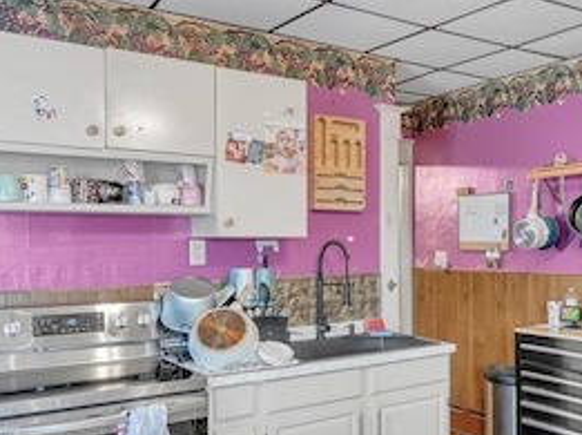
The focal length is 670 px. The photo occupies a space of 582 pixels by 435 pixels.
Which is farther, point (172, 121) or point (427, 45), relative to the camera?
point (427, 45)

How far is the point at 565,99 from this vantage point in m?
3.97

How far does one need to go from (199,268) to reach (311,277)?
655mm

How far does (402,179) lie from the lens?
5.27 metres

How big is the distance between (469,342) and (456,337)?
0.15 meters

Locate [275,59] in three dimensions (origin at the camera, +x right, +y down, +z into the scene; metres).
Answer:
(-0.06, -0.86, 3.76)

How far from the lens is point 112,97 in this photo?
302cm

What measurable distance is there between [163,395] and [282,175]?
4.27 ft

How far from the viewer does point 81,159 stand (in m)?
3.17

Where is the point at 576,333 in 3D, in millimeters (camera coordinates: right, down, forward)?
(1569, 635, 3445)

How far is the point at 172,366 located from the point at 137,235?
0.75 metres

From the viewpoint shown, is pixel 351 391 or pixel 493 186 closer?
pixel 351 391

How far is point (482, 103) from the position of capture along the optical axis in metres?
4.60

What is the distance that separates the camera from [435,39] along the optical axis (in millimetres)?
3603

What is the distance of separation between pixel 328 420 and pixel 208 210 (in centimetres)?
113

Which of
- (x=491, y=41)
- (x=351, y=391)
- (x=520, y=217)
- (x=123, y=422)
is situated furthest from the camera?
(x=520, y=217)

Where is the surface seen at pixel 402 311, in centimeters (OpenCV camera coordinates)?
(91, 75, 521)

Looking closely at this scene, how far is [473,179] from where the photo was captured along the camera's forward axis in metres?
4.65

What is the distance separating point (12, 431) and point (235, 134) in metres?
1.60

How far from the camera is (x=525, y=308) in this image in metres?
4.16

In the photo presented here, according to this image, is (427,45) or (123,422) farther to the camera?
(427,45)

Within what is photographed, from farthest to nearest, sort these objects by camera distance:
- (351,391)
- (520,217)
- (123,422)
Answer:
(520,217) → (351,391) → (123,422)

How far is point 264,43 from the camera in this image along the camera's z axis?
146 inches
